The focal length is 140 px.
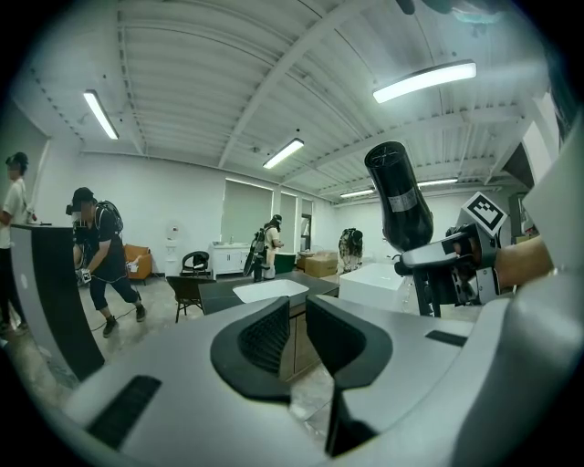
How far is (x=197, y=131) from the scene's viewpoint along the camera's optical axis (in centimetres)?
185.3

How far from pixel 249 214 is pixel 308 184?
2.239 meters

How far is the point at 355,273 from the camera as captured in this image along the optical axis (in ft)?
6.166

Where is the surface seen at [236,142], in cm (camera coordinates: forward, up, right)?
(233.3, 175.1, -113.6)

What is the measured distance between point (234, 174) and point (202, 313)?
3306mm

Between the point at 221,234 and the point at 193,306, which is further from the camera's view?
the point at 221,234

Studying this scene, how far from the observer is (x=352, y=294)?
1.574 meters

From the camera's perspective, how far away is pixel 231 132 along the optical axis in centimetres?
202.2

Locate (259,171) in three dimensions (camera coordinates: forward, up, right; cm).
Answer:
(359.8, 168.0, -96.7)

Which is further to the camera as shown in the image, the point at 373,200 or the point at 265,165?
the point at 373,200

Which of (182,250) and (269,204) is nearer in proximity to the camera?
(182,250)

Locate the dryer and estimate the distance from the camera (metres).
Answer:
(399,196), 0.145 metres

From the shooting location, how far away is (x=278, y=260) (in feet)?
11.808

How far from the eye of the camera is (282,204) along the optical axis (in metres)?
4.491

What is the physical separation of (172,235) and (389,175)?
3.415 m

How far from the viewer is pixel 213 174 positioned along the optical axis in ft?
10.033

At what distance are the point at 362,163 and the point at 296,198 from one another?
2542 mm

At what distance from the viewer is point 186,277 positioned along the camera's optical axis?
3.323ft
